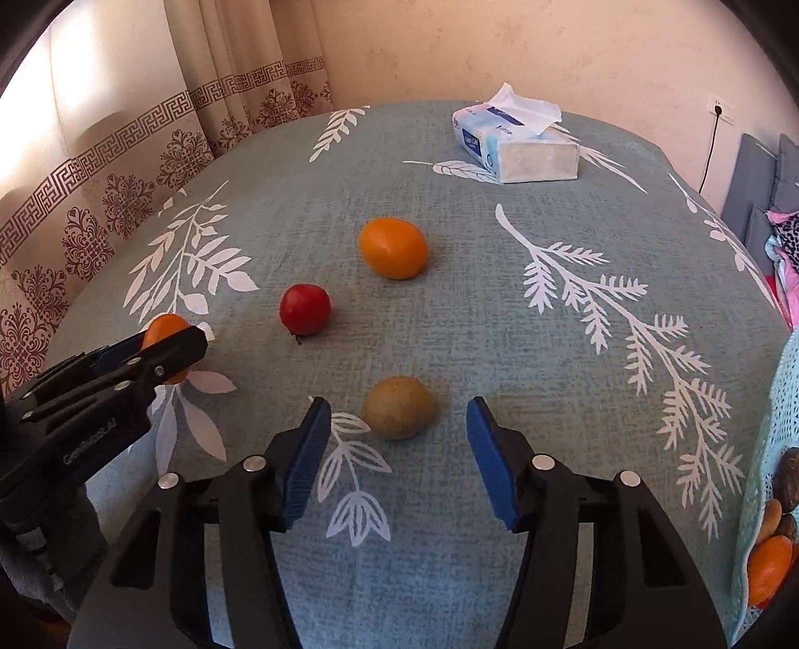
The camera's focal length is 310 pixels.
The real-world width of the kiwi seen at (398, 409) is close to 28 mm.
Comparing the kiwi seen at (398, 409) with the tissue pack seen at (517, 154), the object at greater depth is the tissue pack.
